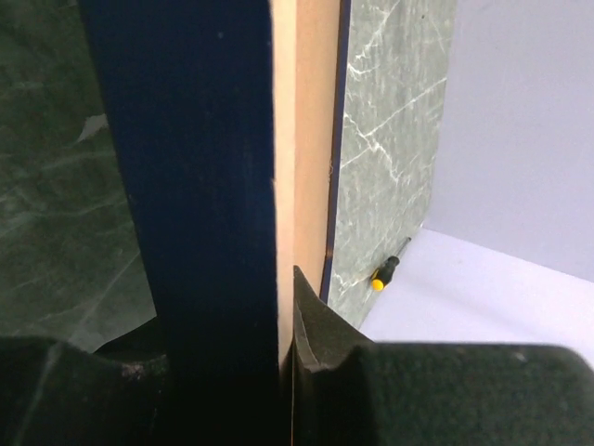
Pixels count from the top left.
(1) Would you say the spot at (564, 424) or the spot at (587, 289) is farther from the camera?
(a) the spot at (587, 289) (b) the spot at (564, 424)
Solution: (a)
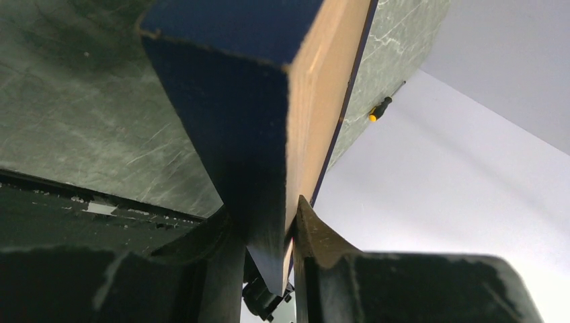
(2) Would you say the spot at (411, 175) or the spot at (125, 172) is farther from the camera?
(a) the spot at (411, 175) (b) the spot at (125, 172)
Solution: (a)
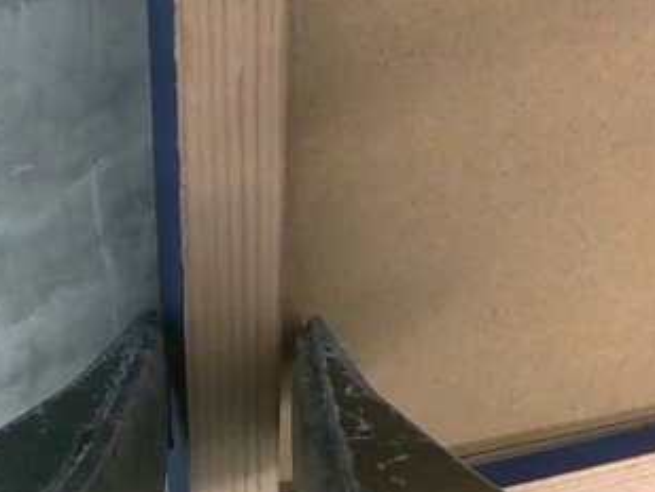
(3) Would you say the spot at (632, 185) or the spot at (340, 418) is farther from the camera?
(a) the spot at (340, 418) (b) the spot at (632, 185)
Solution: (b)
